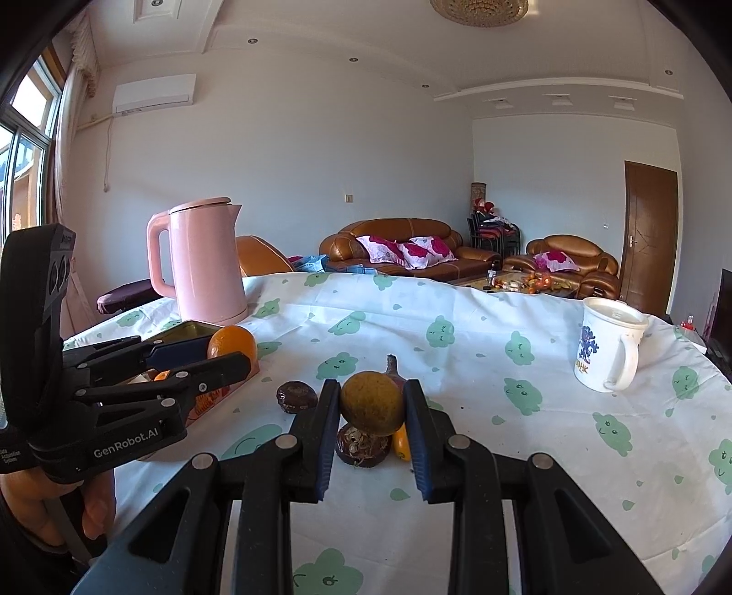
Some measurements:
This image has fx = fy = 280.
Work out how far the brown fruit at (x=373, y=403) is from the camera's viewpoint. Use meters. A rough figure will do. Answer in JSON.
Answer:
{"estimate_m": 0.1}
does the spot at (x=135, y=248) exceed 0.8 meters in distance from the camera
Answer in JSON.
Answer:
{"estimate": true}
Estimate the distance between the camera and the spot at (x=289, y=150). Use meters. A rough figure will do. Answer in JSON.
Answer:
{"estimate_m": 2.4}
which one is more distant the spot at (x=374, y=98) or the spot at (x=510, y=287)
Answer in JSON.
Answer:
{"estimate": "spot at (x=374, y=98)"}
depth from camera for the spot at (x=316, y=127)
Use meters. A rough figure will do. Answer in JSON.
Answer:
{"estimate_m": 2.4}
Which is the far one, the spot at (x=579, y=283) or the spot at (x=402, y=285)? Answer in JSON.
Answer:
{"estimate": "spot at (x=579, y=283)"}
